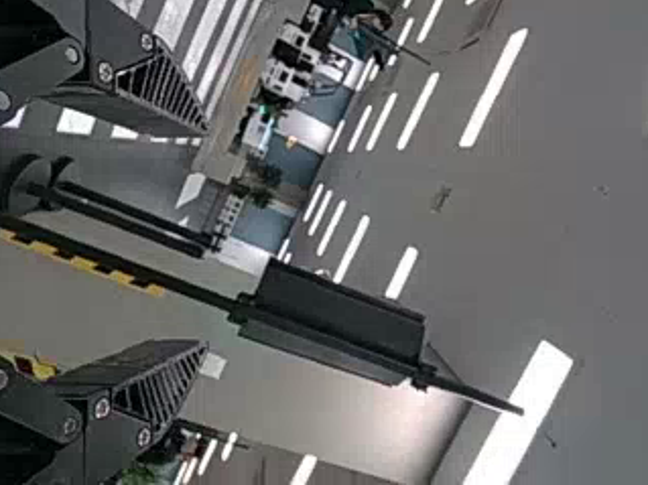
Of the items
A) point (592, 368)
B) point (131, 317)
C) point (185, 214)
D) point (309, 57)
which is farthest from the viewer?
point (309, 57)

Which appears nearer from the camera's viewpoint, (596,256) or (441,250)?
(596,256)

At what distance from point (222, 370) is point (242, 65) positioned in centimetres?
493.9

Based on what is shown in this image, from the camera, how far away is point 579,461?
5.839 ft

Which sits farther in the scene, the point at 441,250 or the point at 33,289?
the point at 441,250

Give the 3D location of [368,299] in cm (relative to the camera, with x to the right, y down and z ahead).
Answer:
(18.3, 22.9, 177.0)

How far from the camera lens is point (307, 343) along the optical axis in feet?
5.404

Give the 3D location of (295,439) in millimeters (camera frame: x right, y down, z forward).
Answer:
(-151, 1078, 2424)

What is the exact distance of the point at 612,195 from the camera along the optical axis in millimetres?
2195

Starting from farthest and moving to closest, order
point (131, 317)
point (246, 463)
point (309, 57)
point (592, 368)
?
point (309, 57)
point (246, 463)
point (131, 317)
point (592, 368)

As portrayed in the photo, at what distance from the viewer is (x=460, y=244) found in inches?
139.82

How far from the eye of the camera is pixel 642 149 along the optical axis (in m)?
2.117

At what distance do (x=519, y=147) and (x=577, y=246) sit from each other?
1.241m

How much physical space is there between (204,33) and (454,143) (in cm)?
259.9

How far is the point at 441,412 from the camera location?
2535mm

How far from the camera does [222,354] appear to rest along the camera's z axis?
230.7 cm

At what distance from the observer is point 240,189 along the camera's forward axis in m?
10.530

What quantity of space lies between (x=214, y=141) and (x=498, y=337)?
16.037 feet

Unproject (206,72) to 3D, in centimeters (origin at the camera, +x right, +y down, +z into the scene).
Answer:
(-115.6, -169.3, 442.6)

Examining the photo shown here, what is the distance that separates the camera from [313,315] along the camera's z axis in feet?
5.520

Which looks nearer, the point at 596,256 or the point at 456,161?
the point at 596,256

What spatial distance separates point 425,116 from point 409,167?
0.786 m

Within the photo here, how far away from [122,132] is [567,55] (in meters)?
3.231
